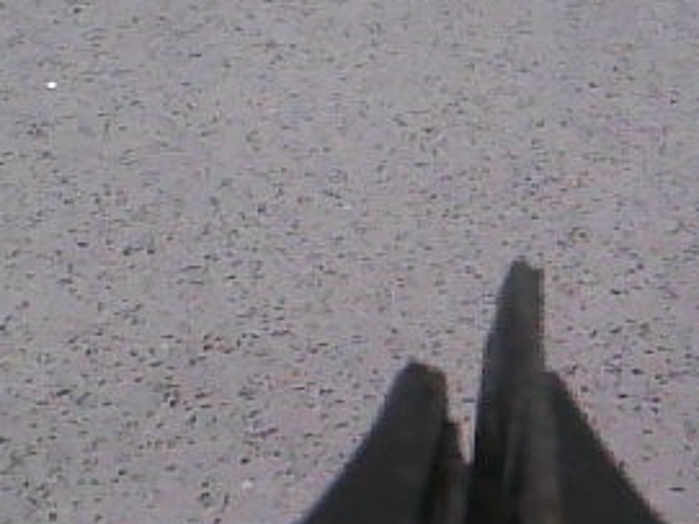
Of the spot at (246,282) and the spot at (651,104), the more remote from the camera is the spot at (651,104).
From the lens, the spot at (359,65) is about 48 cm away.
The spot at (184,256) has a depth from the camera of 40 cm.
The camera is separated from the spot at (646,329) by 37 cm.
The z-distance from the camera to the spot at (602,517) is 9 cm.
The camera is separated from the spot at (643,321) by 38 cm.
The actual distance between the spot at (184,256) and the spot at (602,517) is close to 31 cm.
